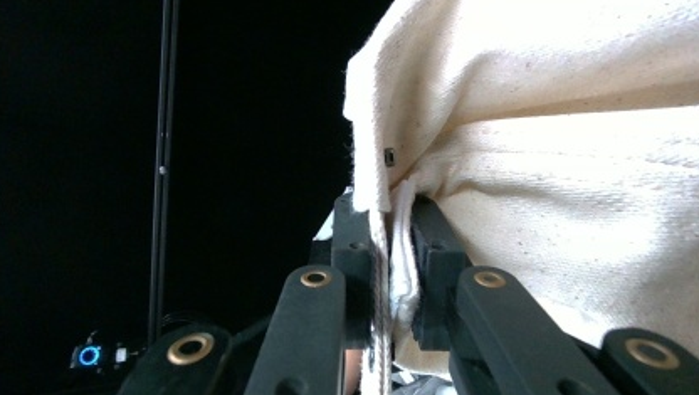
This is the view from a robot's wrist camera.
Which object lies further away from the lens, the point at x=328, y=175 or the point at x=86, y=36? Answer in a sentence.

Of the point at x=328, y=175 and the point at x=86, y=36, the camera is farther from the point at x=328, y=175.

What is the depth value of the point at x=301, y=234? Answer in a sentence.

From the lens, the point at x=301, y=234 is about 132.5 centimeters away.

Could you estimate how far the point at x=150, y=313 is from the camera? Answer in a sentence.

Looking through the camera, the point at x=150, y=313 is about 117.5 centimeters away.

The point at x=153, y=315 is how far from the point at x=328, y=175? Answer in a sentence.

The point at x=153, y=315 lies at a distance from the point at x=328, y=175 of about 73.4 centimeters.

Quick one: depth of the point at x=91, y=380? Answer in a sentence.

Measured from the camera, the point at x=91, y=380 is 115.9 centimeters away.

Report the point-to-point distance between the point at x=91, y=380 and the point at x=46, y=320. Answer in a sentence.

As the crow flies, the point at x=91, y=380 to the point at x=46, y=320 is 25.6 centimeters.

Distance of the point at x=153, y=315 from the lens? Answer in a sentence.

In camera coordinates, the point at x=153, y=315 has a depth of 117.4 centimeters.

